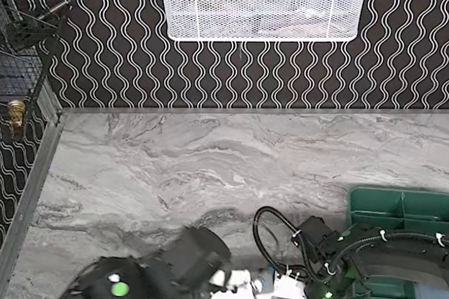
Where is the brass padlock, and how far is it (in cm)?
(15, 106), 83.5 cm
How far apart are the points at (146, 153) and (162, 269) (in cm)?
64.5
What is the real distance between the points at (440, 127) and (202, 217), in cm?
66.7
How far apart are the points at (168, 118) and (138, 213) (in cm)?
29.9
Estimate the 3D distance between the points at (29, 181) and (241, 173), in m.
0.534
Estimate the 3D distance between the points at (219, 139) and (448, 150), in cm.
57.9
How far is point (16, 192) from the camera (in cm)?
109.5
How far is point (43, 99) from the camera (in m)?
1.210
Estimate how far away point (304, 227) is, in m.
0.790
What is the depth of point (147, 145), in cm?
115.7
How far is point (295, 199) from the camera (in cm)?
105.5
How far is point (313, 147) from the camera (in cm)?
115.7
